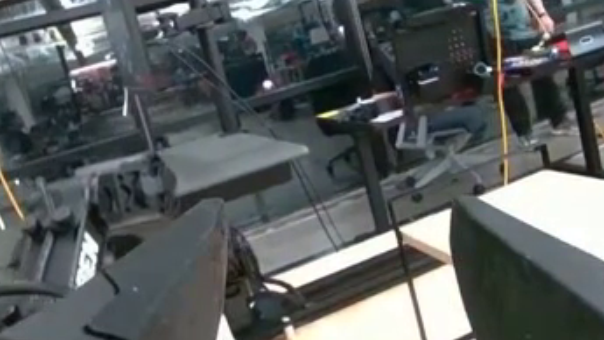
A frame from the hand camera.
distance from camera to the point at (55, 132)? 340.7 centimeters.
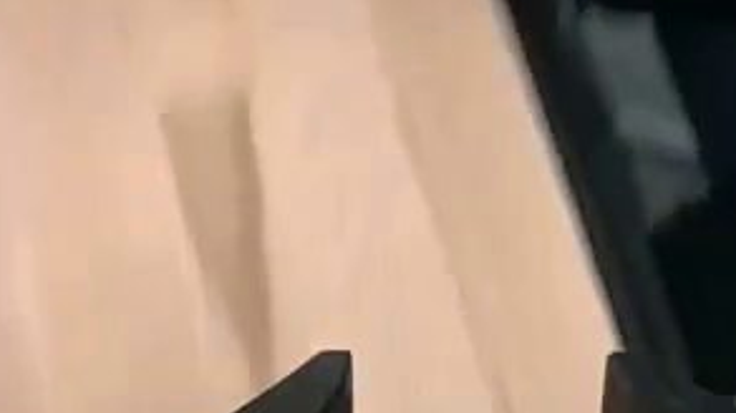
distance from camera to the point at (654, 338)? 29.4 centimeters.
